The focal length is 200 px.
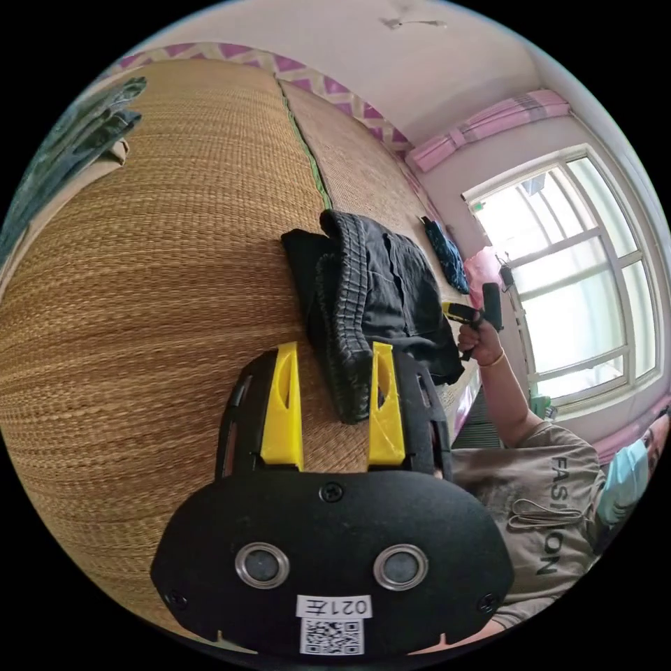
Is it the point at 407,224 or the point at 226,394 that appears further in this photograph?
the point at 407,224

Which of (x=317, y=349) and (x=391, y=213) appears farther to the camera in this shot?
(x=391, y=213)

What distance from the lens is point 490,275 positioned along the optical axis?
148.7 cm

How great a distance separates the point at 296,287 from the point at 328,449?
0.834 feet

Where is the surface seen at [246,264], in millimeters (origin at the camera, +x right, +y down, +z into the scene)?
(-131, -111, 252)

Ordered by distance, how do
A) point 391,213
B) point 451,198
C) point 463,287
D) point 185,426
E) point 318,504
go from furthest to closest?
point 451,198 → point 463,287 → point 391,213 → point 185,426 → point 318,504

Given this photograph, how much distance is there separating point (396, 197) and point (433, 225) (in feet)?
0.964

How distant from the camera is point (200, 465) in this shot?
158mm

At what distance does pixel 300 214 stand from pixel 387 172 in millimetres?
1263

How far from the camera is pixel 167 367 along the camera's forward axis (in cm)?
16.2

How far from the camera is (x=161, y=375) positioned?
0.156 metres

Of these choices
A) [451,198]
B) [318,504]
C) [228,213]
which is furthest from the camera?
[451,198]

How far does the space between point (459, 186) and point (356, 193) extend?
2477 mm

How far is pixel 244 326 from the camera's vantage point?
0.233 metres

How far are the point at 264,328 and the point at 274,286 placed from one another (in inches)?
2.72

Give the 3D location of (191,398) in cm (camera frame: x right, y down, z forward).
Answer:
(-15.8, 5.9, 17.4)

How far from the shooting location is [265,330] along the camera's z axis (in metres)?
0.253

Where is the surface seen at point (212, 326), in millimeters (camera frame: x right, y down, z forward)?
(-149, -19, 206)

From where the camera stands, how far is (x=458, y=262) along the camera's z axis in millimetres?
1095

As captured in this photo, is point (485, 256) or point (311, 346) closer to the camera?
point (311, 346)

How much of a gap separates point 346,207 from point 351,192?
0.457 ft

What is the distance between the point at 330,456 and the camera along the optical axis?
27.2 cm

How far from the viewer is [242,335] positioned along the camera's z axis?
0.229m
